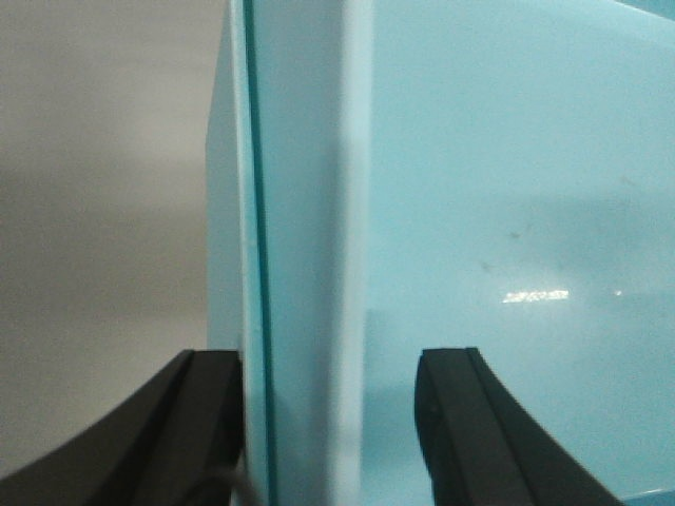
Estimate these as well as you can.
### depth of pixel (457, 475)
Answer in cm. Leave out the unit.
7.2

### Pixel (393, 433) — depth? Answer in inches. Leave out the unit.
6.9

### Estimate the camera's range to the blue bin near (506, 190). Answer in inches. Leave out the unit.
7.6

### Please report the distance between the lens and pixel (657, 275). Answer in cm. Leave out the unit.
23.2

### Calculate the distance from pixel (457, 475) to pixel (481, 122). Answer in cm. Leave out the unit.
14.3

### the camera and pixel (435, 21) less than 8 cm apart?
no

